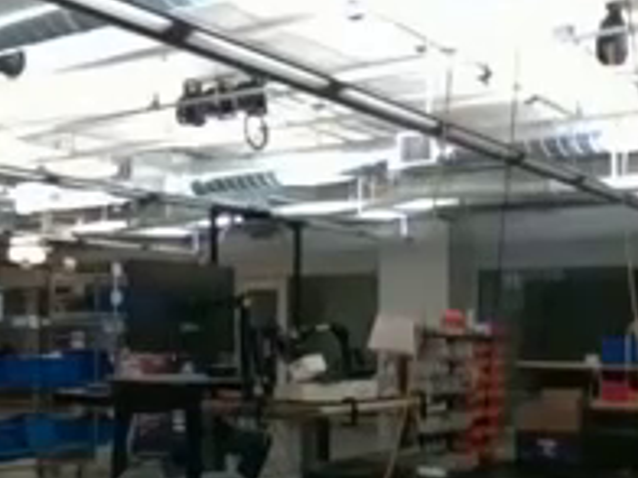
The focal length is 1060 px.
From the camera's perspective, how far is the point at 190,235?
17.925 ft

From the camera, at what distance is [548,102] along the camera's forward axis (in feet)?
18.645

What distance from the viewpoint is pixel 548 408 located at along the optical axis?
5.763 m

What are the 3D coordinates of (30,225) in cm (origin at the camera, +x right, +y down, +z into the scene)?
(-147.8, -7.3, 528.9)

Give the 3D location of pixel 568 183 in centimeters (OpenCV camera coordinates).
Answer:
(120.0, -26.0, 570.0)

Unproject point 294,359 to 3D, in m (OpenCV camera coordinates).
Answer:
(-0.127, 0.561, 4.948)

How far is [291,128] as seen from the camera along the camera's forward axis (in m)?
5.574

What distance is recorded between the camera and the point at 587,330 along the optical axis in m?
5.770

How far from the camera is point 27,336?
17.178 feet

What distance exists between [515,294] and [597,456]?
0.963 meters

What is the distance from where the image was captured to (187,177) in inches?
216.04

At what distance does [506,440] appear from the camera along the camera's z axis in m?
5.734

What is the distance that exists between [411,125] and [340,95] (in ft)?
1.492

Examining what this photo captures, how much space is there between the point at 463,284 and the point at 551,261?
1.480ft

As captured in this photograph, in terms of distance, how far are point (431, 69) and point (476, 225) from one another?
0.827 metres

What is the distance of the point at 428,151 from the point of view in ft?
18.583
